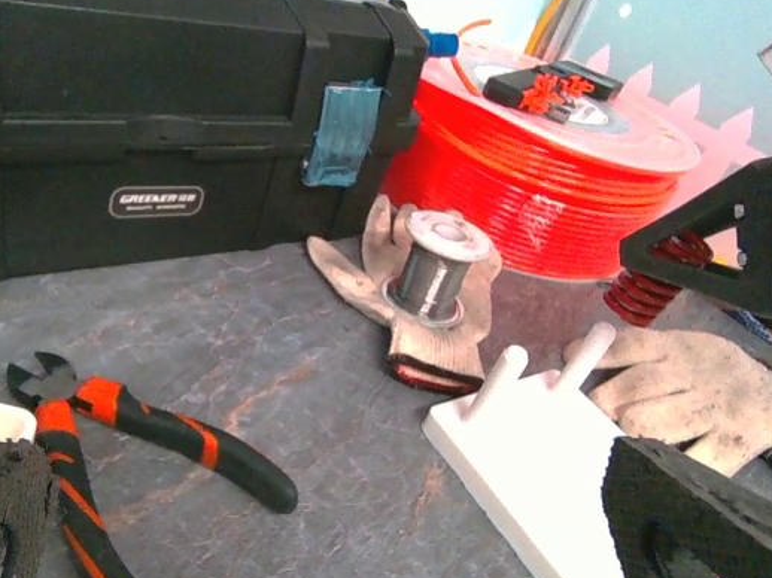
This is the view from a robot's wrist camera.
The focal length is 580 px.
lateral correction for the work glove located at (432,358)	right
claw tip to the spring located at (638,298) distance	26.3 cm
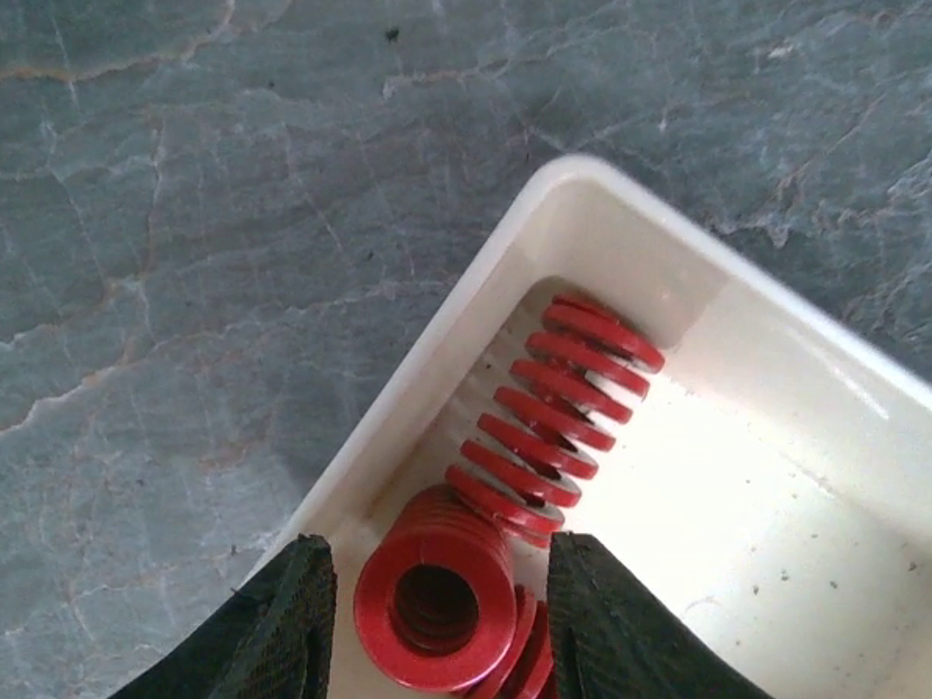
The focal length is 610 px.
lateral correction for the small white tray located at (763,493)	right
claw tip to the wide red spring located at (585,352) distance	6.5 cm
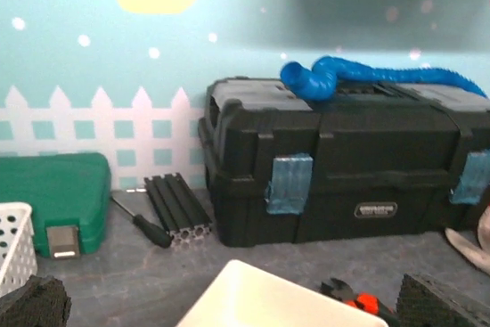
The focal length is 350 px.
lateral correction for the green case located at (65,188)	left
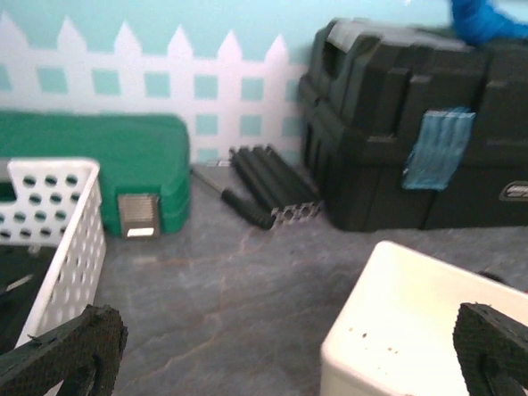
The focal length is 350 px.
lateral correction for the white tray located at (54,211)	left
